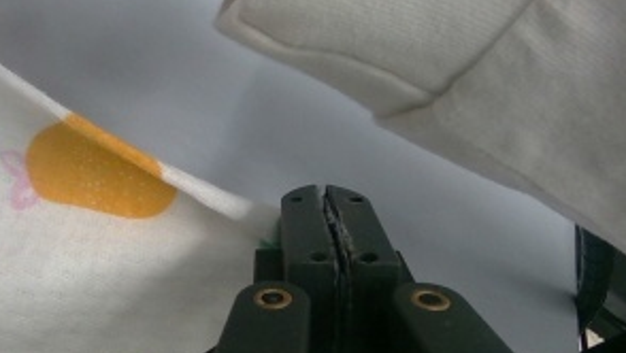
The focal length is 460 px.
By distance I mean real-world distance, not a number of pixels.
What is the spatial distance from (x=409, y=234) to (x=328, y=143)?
0.046 meters

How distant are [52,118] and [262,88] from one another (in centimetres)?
7.4

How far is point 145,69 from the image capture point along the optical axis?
0.146m

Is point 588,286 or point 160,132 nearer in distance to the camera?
point 160,132

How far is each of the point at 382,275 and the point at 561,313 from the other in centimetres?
16.8

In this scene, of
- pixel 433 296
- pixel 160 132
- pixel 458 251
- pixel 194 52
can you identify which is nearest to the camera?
pixel 433 296

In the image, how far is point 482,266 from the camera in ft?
0.635

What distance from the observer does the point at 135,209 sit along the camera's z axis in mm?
124

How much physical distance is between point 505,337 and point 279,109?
0.124 metres

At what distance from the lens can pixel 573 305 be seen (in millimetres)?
218

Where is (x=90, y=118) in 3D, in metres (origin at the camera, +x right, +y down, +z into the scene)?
(-0.063, -0.017, 0.128)

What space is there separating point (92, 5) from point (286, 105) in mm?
73

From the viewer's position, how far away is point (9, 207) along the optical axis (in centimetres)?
10.9

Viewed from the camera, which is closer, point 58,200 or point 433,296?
point 433,296

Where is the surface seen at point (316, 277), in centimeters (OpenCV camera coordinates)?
(0.0, 1.8, 8.0)

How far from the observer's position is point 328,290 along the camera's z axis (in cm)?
8.1

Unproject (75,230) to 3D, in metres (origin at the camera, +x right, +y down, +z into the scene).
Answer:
(-0.061, 0.014, 0.115)

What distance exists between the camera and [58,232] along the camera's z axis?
11.3 cm

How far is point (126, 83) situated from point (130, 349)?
8.3 centimetres

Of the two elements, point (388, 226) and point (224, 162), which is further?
point (388, 226)

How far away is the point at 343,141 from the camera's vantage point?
0.181 meters

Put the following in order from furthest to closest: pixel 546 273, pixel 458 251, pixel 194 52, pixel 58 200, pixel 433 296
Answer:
pixel 546 273
pixel 458 251
pixel 194 52
pixel 58 200
pixel 433 296

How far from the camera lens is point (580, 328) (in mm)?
213
